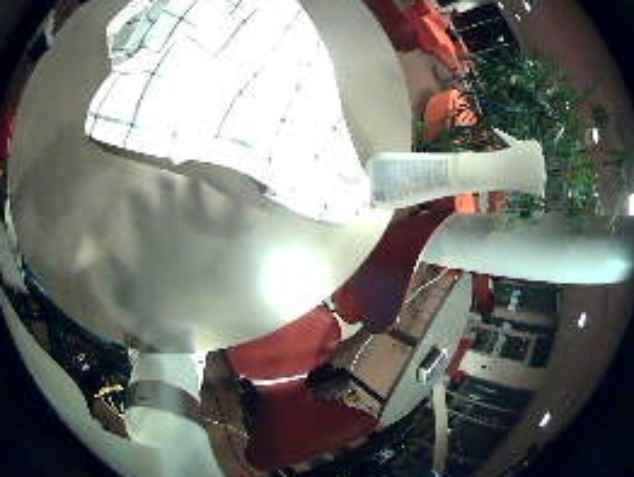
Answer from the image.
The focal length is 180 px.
depth of the round white table at (211, 267): 20.4 cm
distance camera to pixel (415, 59): 189.6 cm
pixel (180, 332) camera range: 18.9 cm
